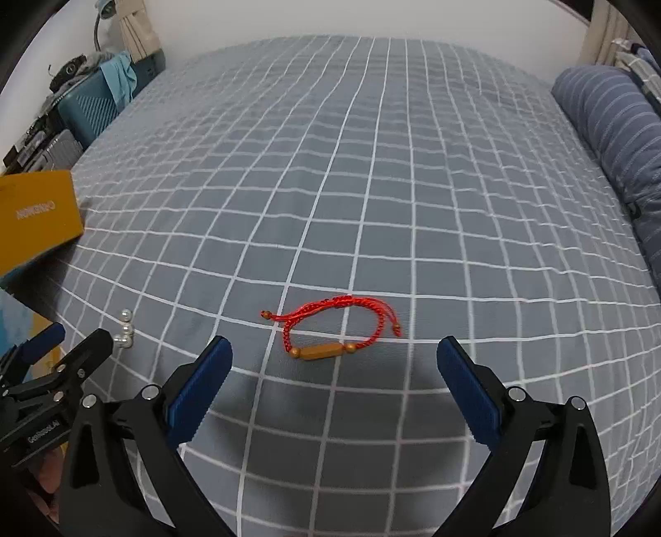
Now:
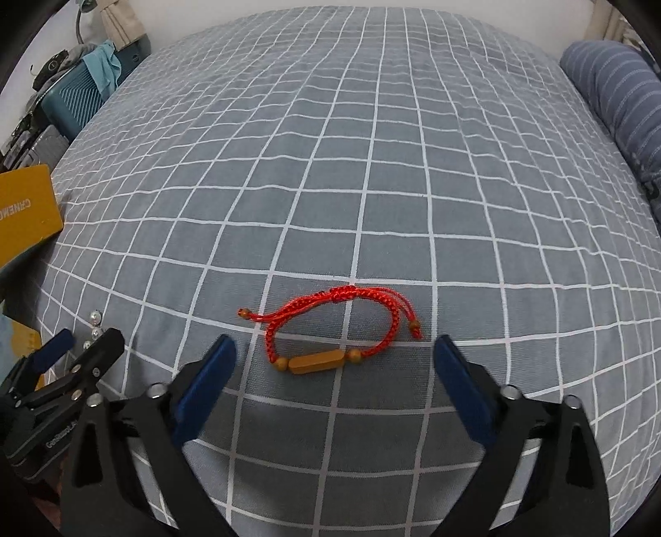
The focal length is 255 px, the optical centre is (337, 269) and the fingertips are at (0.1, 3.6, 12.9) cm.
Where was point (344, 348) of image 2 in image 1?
[343, 341]
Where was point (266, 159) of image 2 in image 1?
[281, 190]
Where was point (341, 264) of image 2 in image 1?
[341, 279]
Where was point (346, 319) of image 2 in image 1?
[344, 320]
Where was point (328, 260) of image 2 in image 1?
[331, 276]
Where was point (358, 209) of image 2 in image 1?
[356, 237]
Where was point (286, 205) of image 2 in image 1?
[298, 231]
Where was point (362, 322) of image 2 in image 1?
[357, 323]
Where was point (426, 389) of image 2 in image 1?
[404, 375]
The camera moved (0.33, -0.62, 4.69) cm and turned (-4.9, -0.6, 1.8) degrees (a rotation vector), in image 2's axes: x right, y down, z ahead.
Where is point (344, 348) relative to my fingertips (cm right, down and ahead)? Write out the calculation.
In image 1: (343, 341)
Lens distortion: small
Without the rotation = (343, 341) rotated by (4.9, 0.6, -1.8) degrees = (347, 318)
Parallax in y = 318 - 348 = -30 px
Pixels from centre = 318 - 269 = 49 px
Depth = (focal length × move down - pixels from centre × move ahead) / parallax = (255 × (-0.62) - 49 × 4.69) / (-30) = (-158.1 - 229.81) / (-30) = -387.91 / (-30) = 12.9 cm
Right of the camera = (x - centre x) × depth / focal length = (344 - 337) × 12.9 / 255 = 0.4 cm
Down from the camera = (y - centre y) × depth / focal length = (348 - 269) × 12.9 / 255 = 4.0 cm
From the fingertips = (right, down, depth) - fingertips = (0.4, 4.0, 12.9) - (0.1, 3.6, 12.9) = (0.3, 0.4, 0.0) cm
Is that point where the fingertips would close? yes
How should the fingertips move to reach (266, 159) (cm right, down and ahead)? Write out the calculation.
In image 1: (281, 190)
Lens distortion: too large to triangulate
Estimated depth ≈ 20.8 cm
Right of the camera ≈ -6.3 cm
Down from the camera ≈ -9.9 cm
From the fingertips = (right, down, depth) - fingertips = (-6.3, -9.9, 20.8) - (0.1, 3.6, 12.9) = (-6.4, -13.5, 7.9) cm
Is that point where the fingertips would close? no
